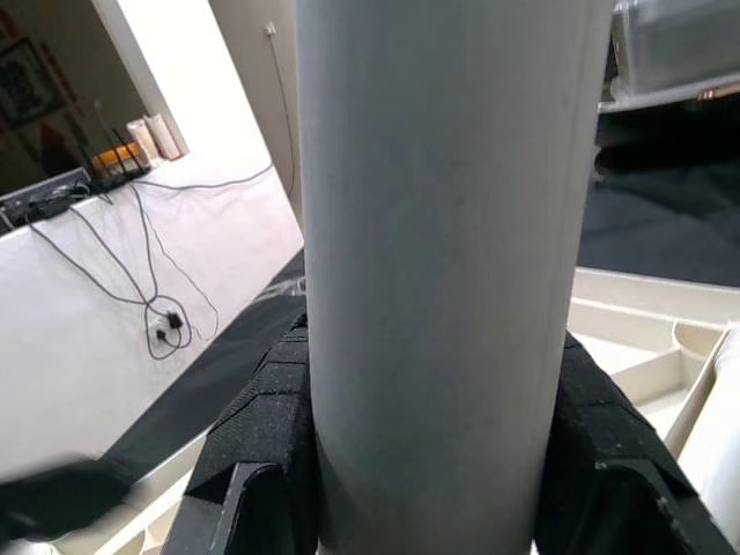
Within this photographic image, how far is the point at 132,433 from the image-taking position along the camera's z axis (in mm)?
510

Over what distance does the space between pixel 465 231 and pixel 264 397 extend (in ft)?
0.12

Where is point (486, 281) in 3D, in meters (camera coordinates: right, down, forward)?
(0.013, 0.001, 0.054)

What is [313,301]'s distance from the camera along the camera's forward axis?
63 millimetres

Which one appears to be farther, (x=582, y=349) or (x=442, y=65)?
(x=582, y=349)

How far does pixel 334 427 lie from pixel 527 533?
3.4 centimetres

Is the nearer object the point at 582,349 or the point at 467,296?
the point at 467,296

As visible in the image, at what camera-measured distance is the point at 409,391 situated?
5.7cm

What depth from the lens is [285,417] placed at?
64 mm

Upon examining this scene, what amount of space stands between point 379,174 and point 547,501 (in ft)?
0.17

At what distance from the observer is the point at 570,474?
2.46 inches

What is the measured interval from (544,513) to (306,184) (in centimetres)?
5.8

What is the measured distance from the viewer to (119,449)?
1.615 ft

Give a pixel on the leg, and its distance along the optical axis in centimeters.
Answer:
(446, 231), 5.3 centimeters

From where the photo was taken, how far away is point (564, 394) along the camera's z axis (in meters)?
0.07

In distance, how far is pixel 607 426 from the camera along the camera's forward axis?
62mm

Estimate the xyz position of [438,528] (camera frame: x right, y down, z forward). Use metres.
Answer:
(0.009, 0.034, 0.062)
